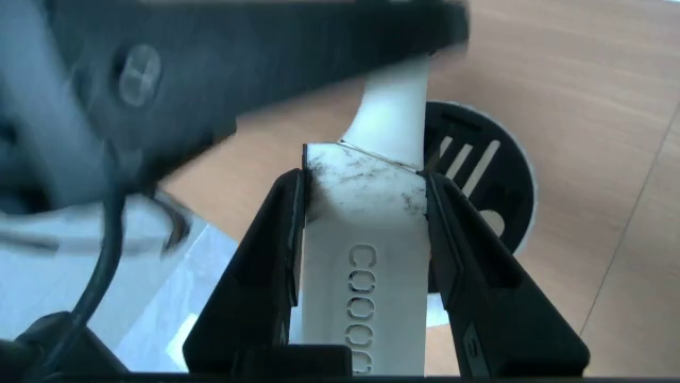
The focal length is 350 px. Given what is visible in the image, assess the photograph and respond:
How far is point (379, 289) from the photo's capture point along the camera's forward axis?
13.0cm

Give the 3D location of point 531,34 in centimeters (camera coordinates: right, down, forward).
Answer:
(27.7, -22.1, 48.9)

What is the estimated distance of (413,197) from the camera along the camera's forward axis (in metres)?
0.132

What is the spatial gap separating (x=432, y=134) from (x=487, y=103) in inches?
9.56

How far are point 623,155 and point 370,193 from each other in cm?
40.6

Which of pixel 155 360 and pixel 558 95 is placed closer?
pixel 558 95

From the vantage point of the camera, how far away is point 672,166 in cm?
37.1

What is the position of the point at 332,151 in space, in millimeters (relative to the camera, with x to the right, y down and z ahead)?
(-2, -15, 136)

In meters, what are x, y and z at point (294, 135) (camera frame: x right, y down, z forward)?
(-0.066, -0.083, 0.535)

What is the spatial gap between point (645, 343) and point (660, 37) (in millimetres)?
373

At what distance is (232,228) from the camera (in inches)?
19.61

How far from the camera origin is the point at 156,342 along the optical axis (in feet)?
4.637

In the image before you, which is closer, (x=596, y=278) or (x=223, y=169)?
(x=596, y=278)

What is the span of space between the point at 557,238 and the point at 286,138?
38.3 centimetres

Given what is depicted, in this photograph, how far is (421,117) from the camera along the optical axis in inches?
5.44

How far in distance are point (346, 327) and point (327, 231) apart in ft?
0.120

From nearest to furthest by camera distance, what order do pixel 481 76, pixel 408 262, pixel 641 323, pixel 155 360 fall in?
pixel 408 262
pixel 641 323
pixel 481 76
pixel 155 360

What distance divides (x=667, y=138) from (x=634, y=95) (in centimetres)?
6.5

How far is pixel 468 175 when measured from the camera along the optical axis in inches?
9.97

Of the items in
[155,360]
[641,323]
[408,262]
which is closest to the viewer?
[408,262]

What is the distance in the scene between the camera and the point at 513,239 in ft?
0.765

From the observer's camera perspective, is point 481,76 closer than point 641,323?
No

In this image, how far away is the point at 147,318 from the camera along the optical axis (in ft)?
4.814
